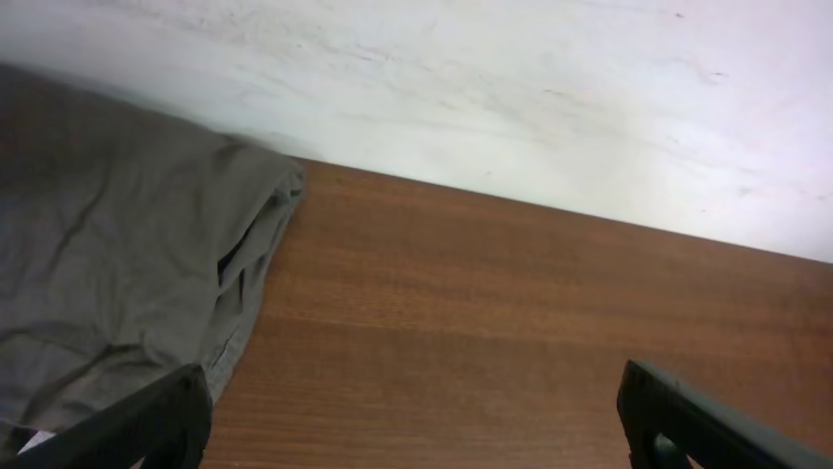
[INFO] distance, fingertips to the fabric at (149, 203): 25.6 centimetres.
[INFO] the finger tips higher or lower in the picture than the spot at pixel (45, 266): Lower.
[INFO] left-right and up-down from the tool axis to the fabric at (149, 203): Left: 17.5 centimetres; down: 3.0 centimetres.
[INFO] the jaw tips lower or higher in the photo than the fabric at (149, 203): Lower.
